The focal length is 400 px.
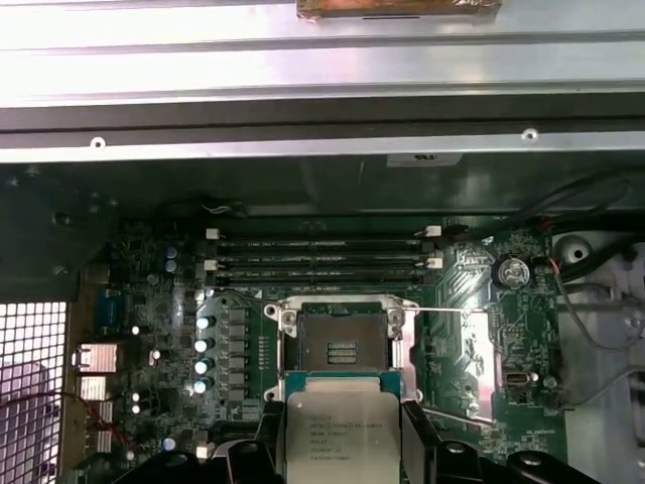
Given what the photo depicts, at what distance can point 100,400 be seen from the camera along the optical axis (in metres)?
0.241

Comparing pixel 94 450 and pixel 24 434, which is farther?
pixel 94 450

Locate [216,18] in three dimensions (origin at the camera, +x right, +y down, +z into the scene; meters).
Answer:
(-0.085, -0.181, 0.312)

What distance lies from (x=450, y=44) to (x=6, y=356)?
0.348 metres

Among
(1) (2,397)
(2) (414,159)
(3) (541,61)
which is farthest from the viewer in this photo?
(3) (541,61)

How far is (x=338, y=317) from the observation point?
264 mm

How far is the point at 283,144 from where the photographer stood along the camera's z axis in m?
0.126

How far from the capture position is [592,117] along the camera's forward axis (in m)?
0.123

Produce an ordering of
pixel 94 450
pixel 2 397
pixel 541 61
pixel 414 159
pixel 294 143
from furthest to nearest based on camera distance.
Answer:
pixel 541 61 > pixel 94 450 > pixel 2 397 > pixel 414 159 > pixel 294 143

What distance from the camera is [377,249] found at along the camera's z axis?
0.267 m

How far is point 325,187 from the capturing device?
0.680 ft

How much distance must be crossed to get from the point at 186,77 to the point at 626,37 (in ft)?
1.110

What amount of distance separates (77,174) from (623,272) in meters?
0.346

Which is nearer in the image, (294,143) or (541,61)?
(294,143)

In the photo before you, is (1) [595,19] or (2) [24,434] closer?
(2) [24,434]

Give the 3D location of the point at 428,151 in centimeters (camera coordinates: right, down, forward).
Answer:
(3.3, -3.0, 12.5)

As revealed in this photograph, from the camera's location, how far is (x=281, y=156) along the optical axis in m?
0.126

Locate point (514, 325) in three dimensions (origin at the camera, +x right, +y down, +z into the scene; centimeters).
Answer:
(12.7, 5.2, 26.2)

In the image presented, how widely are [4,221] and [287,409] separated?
136mm

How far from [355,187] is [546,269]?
15.2 centimetres

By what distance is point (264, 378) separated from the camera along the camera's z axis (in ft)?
0.859

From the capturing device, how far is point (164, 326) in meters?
0.268

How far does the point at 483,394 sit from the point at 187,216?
211 mm
